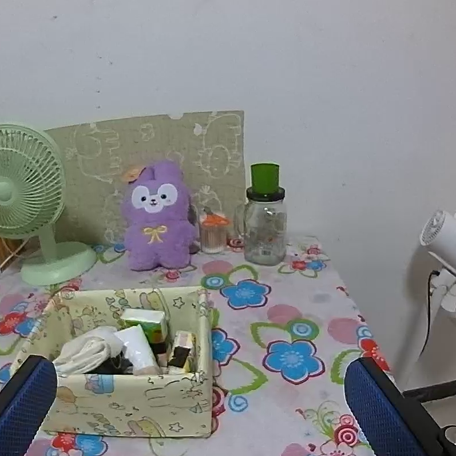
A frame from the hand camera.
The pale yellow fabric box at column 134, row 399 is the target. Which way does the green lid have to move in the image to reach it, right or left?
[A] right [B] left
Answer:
B
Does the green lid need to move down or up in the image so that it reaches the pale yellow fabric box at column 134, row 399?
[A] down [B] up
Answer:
A
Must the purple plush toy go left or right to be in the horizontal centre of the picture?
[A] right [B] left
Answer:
A
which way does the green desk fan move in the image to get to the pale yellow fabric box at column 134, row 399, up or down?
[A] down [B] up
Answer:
A
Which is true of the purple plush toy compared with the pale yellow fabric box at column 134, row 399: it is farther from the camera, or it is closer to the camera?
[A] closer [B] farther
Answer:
B
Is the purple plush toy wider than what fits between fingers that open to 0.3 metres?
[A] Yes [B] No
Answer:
B
